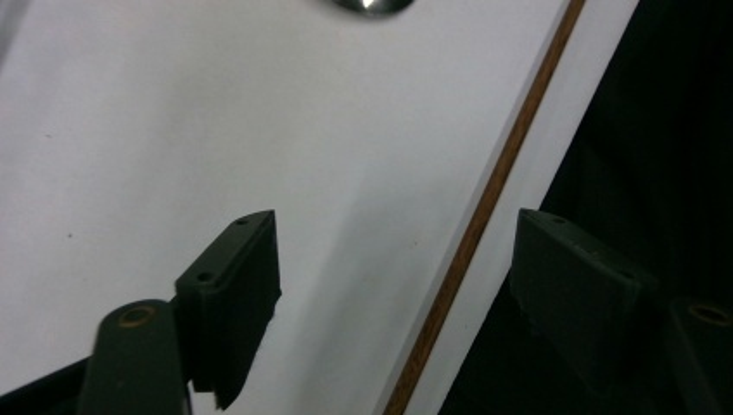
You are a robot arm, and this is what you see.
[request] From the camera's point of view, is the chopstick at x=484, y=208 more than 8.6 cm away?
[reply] Yes
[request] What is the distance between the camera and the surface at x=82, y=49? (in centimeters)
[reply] Approximately 14.8 cm
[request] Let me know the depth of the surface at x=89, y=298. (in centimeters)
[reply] Approximately 14.6 cm
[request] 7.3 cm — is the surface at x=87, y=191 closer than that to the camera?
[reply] No
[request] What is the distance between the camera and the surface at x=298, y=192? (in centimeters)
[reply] Approximately 14.2 cm
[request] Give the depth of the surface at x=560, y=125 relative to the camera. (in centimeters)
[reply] Approximately 13.6 cm
